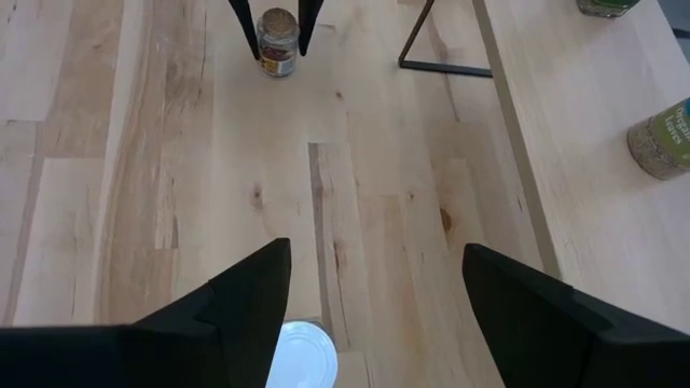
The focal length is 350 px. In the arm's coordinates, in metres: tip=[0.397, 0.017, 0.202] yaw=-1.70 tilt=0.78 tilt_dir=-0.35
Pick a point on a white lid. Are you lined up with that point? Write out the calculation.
White lid: pixel (305, 357)
Where the gripper would land if lowered vertically: (308, 310)
Offset right in the image ≈ -0.012 m
Offset up in the image ≈ -0.032 m
Image right, in the arm's axes = (cos(yaw), sin(yaw)) = (cos(-1.70), sin(-1.70)) = (-0.129, -0.992)
Image up, in the arm's axes = (-sin(yaw), cos(yaw)) = (0.992, -0.129)
Move = offset right × image right + offset up × image up = -0.012 × (-0.129, -0.992) + (-0.032) × (0.992, -0.129) = (-0.030, 0.016) m
Target = tip + move = (0.397, 0.017) + (-0.030, 0.016) = (0.367, 0.033) m
Distance to move = √((-0.030)² + 0.016²) = 0.034 m
Lined up (within 0.02 m)? 0.034 ≥ 0.02, so no
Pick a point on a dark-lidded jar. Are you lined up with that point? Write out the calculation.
Dark-lidded jar: pixel (276, 25)
Where the gripper would land if lowered vertically: (308, 310)
Offset right in the image ≈ -0.048 m
Offset up in the image ≈ 0.247 m
Image right, in the arm's axes = (cos(yaw), sin(yaw)) = (cos(-1.70), sin(-1.70)) = (-0.129, -0.992)
Image up, in the arm's axes = (-sin(yaw), cos(yaw)) = (0.992, -0.129)
Move = offset right × image right + offset up × image up = -0.048 × (-0.129, -0.992) + 0.247 × (0.992, -0.129) = (0.251, 0.016) m
Target = tip + move = (0.397, 0.017) + (0.251, 0.016) = (0.648, 0.033) m
Distance to move = √(0.251² + 0.016²) = 0.252 m
Lined up (within 0.02 m)? 0.252 ≥ 0.02, so no
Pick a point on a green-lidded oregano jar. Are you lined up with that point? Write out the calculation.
Green-lidded oregano jar: pixel (660, 136)
Where the gripper would land if lowered vertically: (308, 310)
Offset right in the image ≈ 0.209 m
Offset up in the image ≈ 0.100 m
Image right, in the arm's axes = (cos(yaw), sin(yaw)) = (cos(-1.70), sin(-1.70)) = (-0.129, -0.992)
Image up, in the arm's axes = (-sin(yaw), cos(yaw)) = (0.992, -0.129)
Move = offset right × image right + offset up × image up = 0.209 × (-0.129, -0.992) + 0.100 × (0.992, -0.129) = (0.072, -0.220) m
Target = tip + move = (0.397, 0.017) + (0.072, -0.220) = (0.469, -0.203) m
Distance to move = √(0.072² + (-0.220)²) = 0.231 m
Lined up (within 0.02 m)? 0.231 ≥ 0.02, so no
